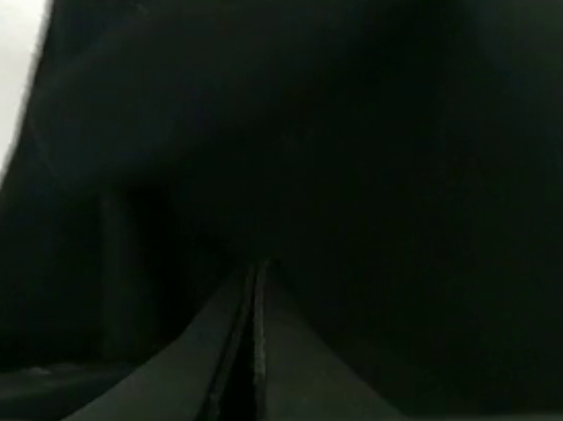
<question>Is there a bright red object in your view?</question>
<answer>No, there isn't.</answer>
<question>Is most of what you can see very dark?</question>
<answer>Yes, most of it is.</answer>
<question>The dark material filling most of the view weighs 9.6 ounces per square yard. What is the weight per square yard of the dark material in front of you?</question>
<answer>The dark material weighs 9.6 ounces per square yard.</answer>
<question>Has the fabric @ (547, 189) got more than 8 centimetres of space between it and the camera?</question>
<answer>yes</answer>
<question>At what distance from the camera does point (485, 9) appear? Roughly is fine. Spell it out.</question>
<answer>thirteen centimetres</answer>
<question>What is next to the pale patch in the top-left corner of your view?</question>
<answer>A large dark, cloth-like surface is next to the pale patch.</answer>
